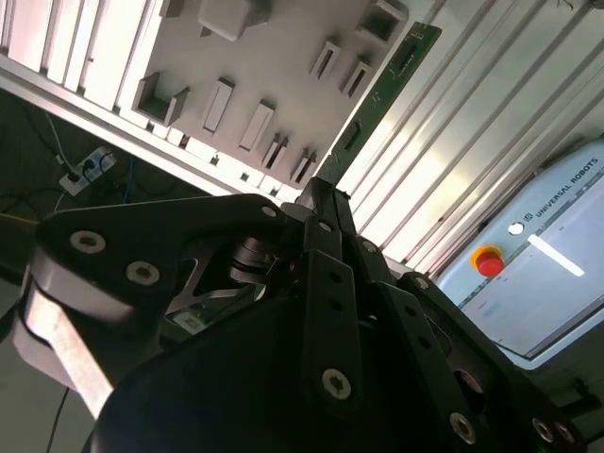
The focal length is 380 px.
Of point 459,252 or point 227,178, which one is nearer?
point 227,178

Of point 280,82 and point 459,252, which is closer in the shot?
point 280,82

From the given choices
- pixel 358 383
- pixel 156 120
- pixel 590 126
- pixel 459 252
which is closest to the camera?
pixel 358 383

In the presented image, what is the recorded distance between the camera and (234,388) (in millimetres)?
64

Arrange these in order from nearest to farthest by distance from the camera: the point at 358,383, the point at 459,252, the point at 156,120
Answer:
the point at 358,383 < the point at 156,120 < the point at 459,252

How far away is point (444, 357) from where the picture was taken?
0.09m

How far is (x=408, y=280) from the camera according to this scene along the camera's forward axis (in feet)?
0.41

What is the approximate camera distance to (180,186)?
53.66 inches

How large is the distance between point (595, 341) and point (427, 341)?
215.6cm

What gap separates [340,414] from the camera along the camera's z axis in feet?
0.20

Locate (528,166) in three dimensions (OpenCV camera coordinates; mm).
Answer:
(264, -66, 429)

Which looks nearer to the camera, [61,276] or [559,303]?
[61,276]

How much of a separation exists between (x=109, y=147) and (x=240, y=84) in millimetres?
1095

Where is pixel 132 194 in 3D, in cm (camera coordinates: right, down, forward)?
(-62.3, -10.7, 138.1)

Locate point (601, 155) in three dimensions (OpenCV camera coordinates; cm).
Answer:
(31.1, -7.1, 38.2)

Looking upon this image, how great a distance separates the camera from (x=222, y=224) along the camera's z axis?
101mm

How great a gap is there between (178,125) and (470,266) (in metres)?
0.39

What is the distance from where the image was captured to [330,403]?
0.202ft

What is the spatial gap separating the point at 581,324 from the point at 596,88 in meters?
0.32

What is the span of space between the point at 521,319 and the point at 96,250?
568mm

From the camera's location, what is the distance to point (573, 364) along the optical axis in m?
1.79

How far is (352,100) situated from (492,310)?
33.9 cm

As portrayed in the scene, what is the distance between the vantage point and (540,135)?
409 millimetres
